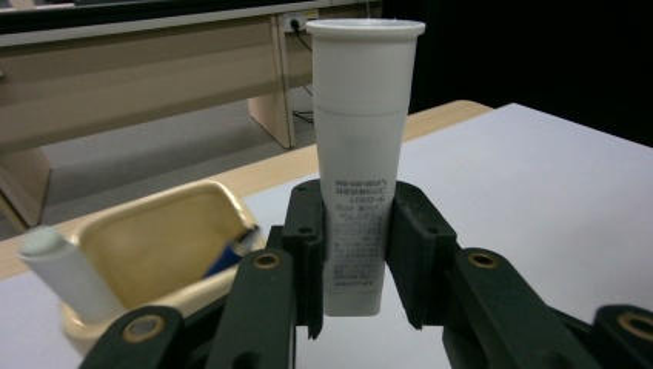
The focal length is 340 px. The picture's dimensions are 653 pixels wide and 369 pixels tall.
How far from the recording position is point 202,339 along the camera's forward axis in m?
0.06

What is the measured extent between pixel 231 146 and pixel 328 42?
6.309 feet

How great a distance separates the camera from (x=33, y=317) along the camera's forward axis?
0.839ft

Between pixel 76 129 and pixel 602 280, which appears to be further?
pixel 76 129

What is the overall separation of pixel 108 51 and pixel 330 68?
4.891ft

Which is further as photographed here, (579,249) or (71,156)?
(71,156)

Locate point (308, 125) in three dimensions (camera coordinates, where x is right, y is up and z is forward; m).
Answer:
(-0.104, 0.362, 2.032)

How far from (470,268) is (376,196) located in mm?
30

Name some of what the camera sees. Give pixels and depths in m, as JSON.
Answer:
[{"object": "beige holder", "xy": [165, 254], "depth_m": 0.206}, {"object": "white tube", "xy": [362, 139], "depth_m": 0.079}]

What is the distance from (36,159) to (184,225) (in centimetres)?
191.9

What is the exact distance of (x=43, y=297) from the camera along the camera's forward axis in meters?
0.27

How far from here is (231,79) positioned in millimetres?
1510

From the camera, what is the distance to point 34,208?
143.0cm

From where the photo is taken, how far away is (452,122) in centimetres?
54.8

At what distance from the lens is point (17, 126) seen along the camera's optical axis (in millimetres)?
1221

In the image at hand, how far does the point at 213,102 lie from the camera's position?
5.006ft

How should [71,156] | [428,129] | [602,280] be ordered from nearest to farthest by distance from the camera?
[602,280] → [428,129] → [71,156]

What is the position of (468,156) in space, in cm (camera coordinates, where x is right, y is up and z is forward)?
(18.1, 3.7, 42.3)
